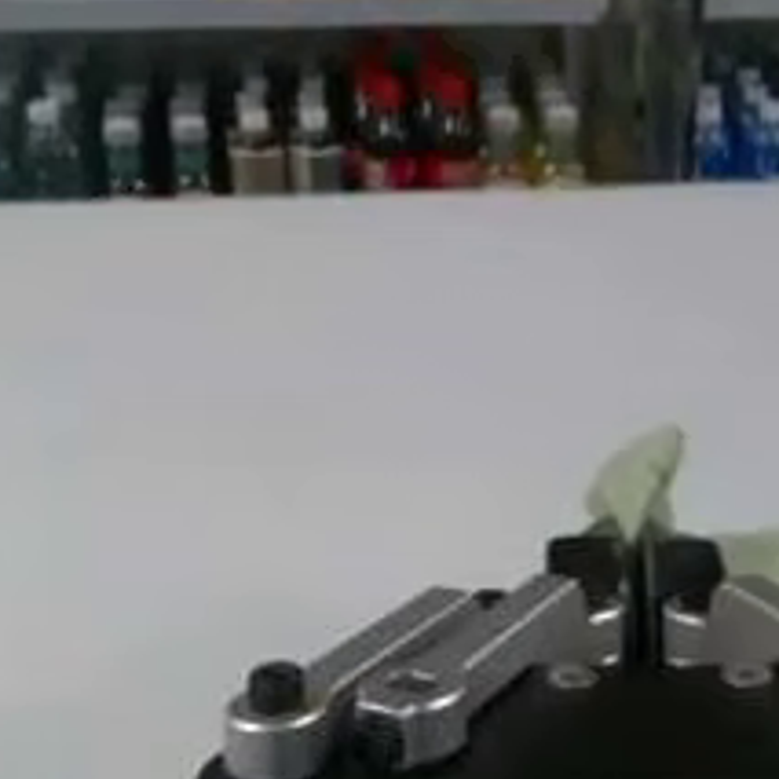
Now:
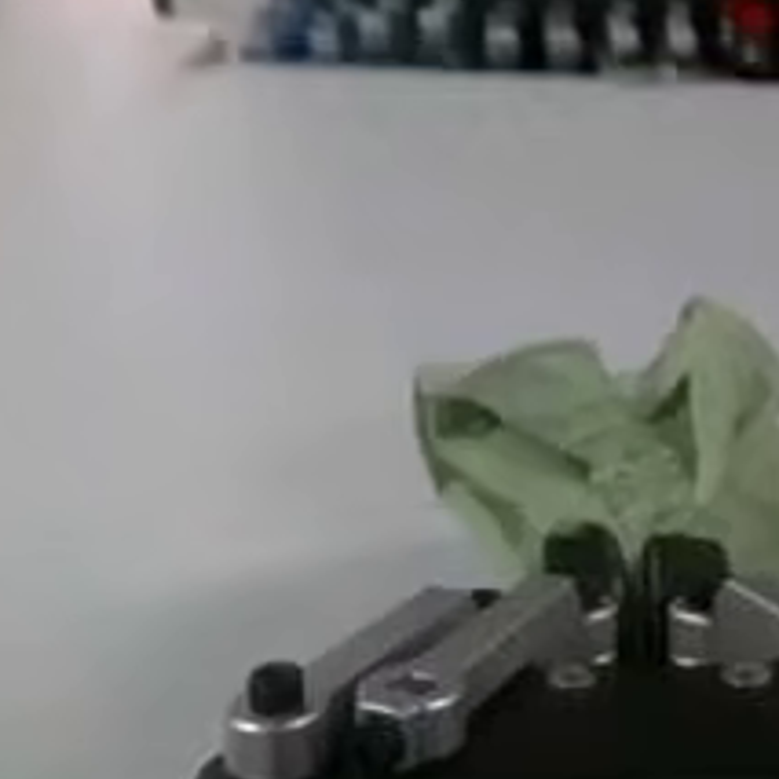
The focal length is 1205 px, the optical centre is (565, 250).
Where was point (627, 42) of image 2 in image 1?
[257, 125]
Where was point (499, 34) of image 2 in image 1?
[118, 124]
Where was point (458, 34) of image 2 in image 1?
[74, 126]
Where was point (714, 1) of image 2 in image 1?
[348, 76]
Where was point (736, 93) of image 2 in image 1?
[300, 202]
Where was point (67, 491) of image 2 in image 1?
out of view
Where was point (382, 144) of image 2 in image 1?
out of view
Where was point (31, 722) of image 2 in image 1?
out of view
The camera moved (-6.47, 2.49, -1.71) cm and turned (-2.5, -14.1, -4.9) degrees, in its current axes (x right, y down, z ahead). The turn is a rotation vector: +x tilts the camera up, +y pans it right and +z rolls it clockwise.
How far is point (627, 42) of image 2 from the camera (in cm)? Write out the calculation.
Match in image 1: (257, 125)
Lens distortion: small
Corrected for the turn = (257, 125) rotated by (2.5, 14.1, 4.9) degrees = (572, 63)
Parallax in x = 572 − 627 = -55 px
Pixels from centre = 572 − 565 = 7 px
Depth = (focal length × move right − pixels from centre × move ahead) ÷ parallax = (1205 × (-6.47) − 7 × (-1.71)) ÷ (-55) = (-7796.35 − (-11.97)) ÷ (-55) = -7784.38 ÷ (-55) = 141.5 cm
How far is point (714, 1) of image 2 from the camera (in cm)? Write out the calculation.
Match in image 1: (348, 76)
Lens distortion: small
Corrected for the turn = (348, 76) rotated by (2.5, 14.1, 4.9) degrees = (664, 19)
Parallax in x = 664 − 714 = -50 px
Pixels from centre = 664 − 565 = 99 px
Depth = (focal length × move right − pixels from centre × move ahead) ÷ parallax = (1205 × (-6.47) − 99 × (-1.71)) ÷ (-50) = (-7796.35 − (-169.29)) ÷ (-50) = -7627.06 ÷ (-50) = 152.5 cm
